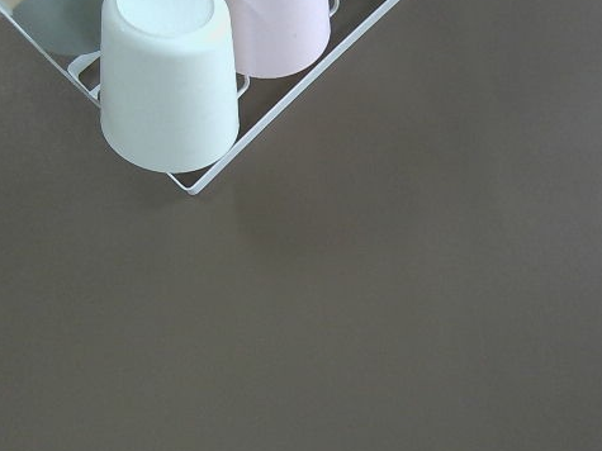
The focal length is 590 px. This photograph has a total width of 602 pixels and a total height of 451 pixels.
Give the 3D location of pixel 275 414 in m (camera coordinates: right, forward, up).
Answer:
(-0.015, 0.349, -0.110)

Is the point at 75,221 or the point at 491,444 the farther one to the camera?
the point at 75,221

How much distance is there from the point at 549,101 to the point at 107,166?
282 mm

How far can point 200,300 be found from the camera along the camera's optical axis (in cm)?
36.3

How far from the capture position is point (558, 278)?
34.5 cm

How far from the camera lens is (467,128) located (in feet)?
1.189

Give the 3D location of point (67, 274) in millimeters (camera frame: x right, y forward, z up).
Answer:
(-143, 373, -30)

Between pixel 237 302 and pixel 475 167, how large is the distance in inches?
6.60

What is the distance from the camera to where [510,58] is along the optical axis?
1.202 ft

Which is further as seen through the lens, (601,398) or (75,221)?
(75,221)

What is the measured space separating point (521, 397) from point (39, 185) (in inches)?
12.65

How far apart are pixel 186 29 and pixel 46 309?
0.213m

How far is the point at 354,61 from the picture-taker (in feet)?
1.228

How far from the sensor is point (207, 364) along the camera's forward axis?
35.7 cm

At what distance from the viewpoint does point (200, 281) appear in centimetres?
36.4

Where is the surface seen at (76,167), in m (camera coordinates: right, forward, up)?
(-0.142, 0.382, 0.037)

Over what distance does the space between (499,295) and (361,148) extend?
12.3cm

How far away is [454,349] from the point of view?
34.5 cm

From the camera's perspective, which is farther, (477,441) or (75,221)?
(75,221)

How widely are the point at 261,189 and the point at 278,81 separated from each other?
7.0cm

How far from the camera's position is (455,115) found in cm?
36.4
